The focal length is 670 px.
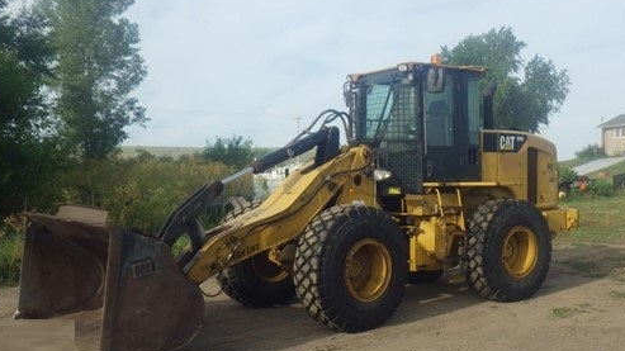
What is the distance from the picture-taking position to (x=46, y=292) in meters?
6.14

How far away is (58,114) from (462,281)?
771 inches

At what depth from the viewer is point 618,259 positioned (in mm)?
11366

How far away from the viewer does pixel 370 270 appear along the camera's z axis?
6.87m

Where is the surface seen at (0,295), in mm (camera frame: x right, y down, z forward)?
(-4095, 1583, 8822)

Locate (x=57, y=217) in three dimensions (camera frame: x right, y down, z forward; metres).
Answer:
(-2.12, 0.35, 5.58)

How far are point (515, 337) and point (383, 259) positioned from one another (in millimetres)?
1473

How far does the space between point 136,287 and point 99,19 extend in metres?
24.5

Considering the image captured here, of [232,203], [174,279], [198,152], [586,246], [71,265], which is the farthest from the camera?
[198,152]

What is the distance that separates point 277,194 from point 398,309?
194 centimetres

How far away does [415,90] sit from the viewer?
783 centimetres

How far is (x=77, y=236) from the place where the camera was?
606cm

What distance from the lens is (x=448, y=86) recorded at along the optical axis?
8.22 metres

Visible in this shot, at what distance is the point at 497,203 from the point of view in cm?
804

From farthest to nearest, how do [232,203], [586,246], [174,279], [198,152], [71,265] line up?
1. [198,152]
2. [586,246]
3. [232,203]
4. [71,265]
5. [174,279]

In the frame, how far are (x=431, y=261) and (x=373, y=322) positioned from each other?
143 cm

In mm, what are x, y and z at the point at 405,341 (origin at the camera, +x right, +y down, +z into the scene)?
(864, 1550, 6188)

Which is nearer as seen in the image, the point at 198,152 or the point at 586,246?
the point at 586,246

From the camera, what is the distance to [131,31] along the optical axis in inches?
1104

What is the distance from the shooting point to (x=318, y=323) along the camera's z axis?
684 cm

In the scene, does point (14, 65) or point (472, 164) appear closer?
point (472, 164)

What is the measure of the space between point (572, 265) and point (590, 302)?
3.11 metres

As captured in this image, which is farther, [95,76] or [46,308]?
[95,76]
